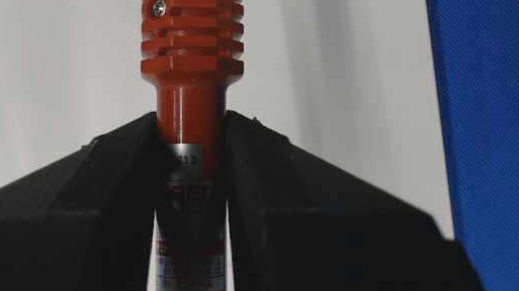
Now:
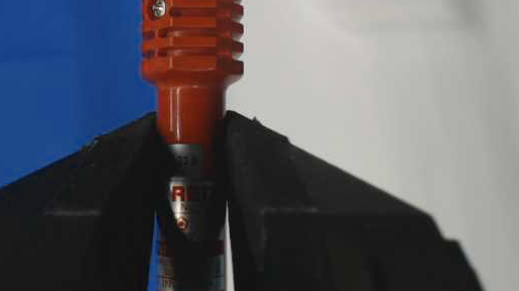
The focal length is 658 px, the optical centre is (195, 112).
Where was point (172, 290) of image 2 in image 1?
moved
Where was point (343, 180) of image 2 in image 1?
on the gripper
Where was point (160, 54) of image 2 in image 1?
moved
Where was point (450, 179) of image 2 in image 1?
hidden
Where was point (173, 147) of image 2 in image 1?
moved
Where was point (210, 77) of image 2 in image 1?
moved
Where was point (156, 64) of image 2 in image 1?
moved
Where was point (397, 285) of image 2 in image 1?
on the gripper
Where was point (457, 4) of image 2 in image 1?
out of view
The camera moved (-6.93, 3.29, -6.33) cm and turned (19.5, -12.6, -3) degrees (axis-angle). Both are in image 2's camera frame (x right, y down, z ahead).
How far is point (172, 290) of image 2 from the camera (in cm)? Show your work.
In image 1: it moved, so can't triangulate
Estimated depth ~ 14.4 cm
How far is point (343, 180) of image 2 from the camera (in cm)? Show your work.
In image 1: it moves with the camera, so can't triangulate
Estimated depth ~ 9.7 cm
